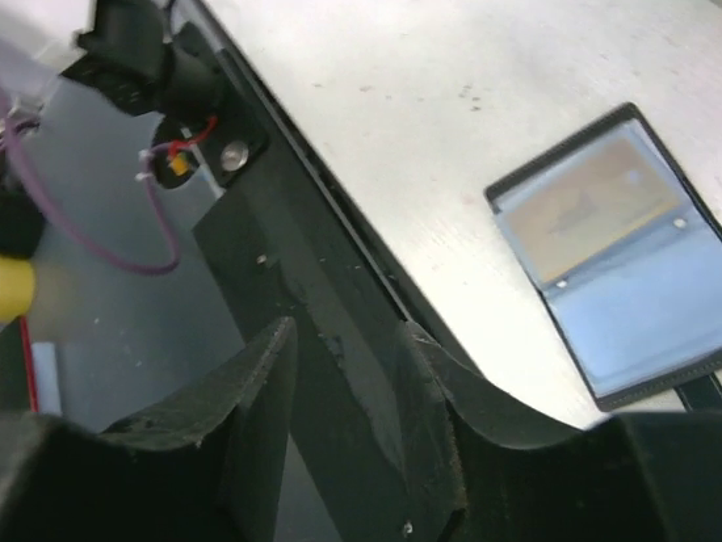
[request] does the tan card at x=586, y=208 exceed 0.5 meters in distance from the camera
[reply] no
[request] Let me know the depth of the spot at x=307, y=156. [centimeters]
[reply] 44.4
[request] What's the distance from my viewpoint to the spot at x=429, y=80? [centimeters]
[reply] 38.9
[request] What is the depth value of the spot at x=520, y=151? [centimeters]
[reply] 34.6
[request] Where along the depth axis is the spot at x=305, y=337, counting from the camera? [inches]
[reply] 16.5
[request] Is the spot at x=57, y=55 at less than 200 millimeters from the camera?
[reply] no
